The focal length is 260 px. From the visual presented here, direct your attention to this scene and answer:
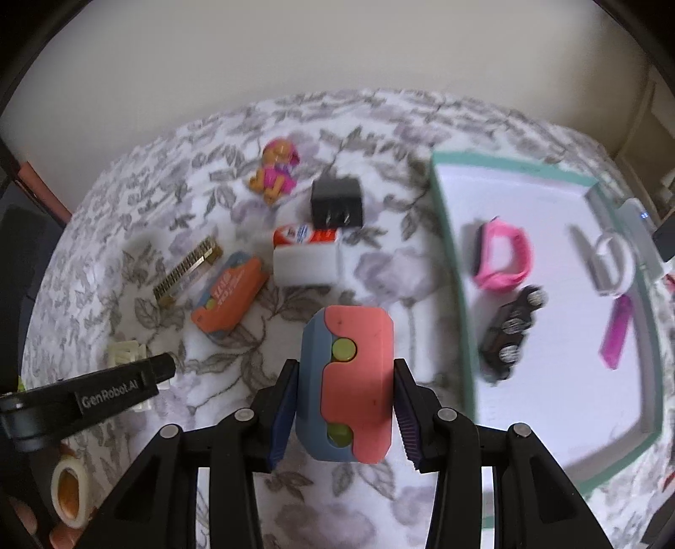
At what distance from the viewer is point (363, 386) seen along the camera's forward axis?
10.3cm

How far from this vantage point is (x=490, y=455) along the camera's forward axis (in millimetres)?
62

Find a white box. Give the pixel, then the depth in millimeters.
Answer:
[306,266], 157 millimeters

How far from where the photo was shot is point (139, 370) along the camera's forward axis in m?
0.086

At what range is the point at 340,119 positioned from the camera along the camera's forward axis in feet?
0.917

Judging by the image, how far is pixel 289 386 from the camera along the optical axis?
99 mm

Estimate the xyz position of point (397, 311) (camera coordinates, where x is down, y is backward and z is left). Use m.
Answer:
(0.010, -0.179, -0.039)

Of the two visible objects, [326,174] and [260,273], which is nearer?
[260,273]

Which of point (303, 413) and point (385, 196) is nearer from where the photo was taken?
point (303, 413)

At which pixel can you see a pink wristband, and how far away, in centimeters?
(504, 254), 18.0 centimeters

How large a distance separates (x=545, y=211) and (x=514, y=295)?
4.52 inches

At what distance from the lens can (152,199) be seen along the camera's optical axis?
11.45 inches

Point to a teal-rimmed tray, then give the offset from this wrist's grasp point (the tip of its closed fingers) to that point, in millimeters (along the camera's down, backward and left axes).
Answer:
(456, 262), offset (-60, -30, -74)

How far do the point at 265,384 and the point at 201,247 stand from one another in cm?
13.7

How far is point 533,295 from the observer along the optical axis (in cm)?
13.2

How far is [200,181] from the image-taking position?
279 mm

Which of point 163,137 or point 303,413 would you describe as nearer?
point 303,413

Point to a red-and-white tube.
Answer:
(306, 235)

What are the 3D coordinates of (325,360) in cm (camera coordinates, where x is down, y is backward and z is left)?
(2.6, -10.7, 0.7)

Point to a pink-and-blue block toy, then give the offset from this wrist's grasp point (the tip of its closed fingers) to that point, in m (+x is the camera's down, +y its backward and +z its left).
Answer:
(350, 380), offset (-0.002, 0.026, -0.002)

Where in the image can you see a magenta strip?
(618, 334)

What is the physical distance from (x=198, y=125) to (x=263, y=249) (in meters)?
0.400

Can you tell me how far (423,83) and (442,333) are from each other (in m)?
0.393
